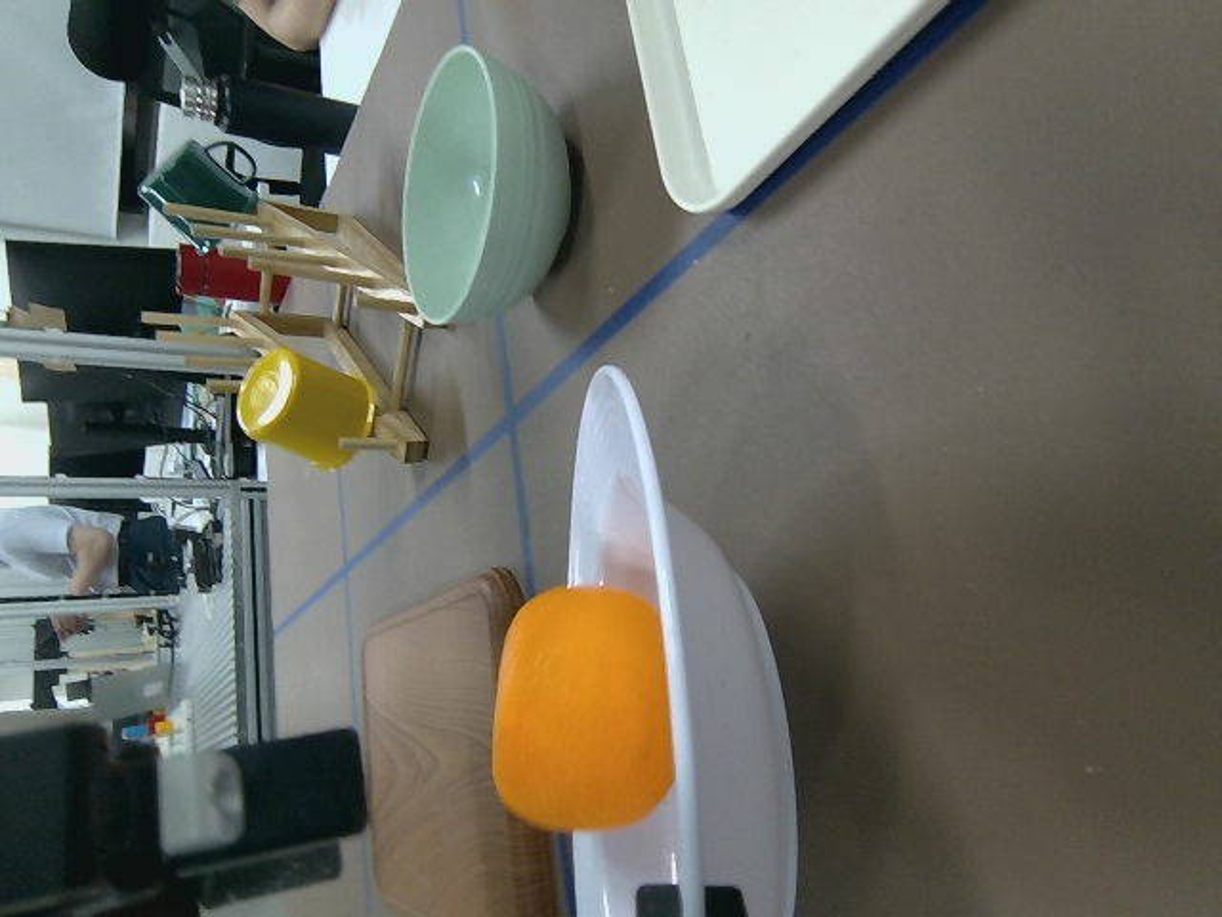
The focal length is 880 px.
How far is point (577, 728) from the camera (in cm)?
23.5
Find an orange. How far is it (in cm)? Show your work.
Location: (583, 763)
Endpoints: (583, 587), (583, 828)
Apparent size = 828 − 587 = 241 px
Real size ≈ 6.6 cm
Distance from the camera = focal length × real size / apparent size = 880 × 6.6 / 241 = 24.1 cm
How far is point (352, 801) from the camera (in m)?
0.187
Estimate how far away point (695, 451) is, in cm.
35.2
